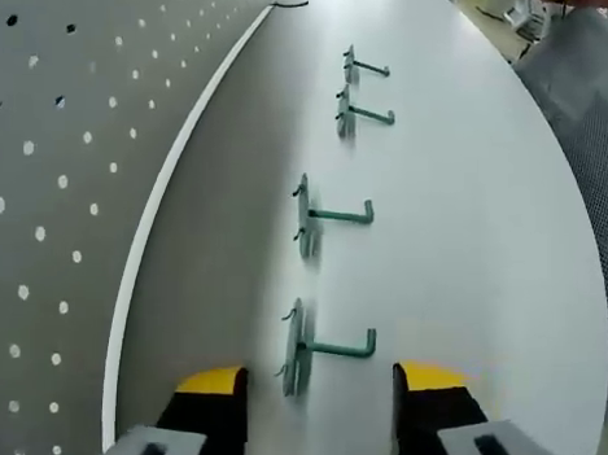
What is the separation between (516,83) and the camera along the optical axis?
0.756 feet

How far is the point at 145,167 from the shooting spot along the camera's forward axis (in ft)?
0.499

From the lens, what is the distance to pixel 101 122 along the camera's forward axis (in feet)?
0.346

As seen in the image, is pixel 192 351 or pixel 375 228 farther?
pixel 375 228

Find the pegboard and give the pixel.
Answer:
(42, 118)

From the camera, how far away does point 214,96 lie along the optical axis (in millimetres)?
218

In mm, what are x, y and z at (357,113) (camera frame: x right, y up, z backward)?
(39, 86, -192)

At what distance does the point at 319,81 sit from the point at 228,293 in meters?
0.190

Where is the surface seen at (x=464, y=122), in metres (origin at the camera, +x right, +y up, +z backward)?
(0.134, 0.091, -0.191)

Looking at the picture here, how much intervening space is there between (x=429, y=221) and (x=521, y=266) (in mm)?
72

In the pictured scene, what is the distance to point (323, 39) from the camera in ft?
0.858

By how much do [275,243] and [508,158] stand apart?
194mm

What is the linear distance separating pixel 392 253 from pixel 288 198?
0.223 feet

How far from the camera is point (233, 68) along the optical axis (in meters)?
0.240

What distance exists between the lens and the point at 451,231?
0.485 ft

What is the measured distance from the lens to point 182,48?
0.159 metres

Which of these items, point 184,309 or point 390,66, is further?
point 390,66

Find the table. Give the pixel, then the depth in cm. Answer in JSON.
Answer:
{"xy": [456, 183], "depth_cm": 16.3}

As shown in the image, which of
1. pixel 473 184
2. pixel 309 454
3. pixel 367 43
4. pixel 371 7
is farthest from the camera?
pixel 371 7

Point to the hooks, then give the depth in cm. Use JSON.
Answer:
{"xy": [327, 345], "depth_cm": 12.3}
